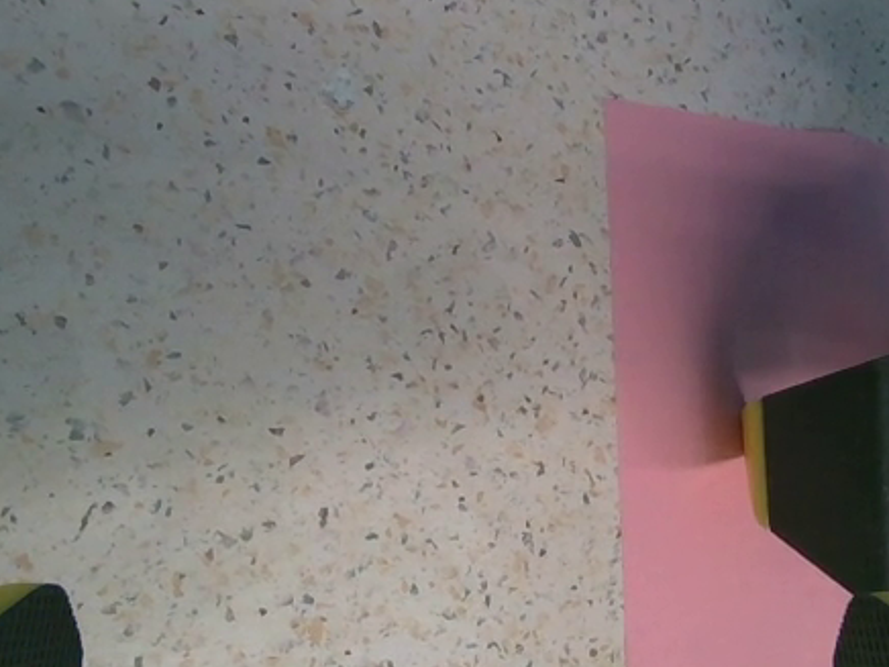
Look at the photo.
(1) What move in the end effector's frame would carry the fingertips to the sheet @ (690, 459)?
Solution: 6.8 cm to the right, 6.4 cm down and 12.2 cm forward
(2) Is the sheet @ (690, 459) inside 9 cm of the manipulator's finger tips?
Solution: No
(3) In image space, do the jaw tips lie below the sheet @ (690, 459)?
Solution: Yes
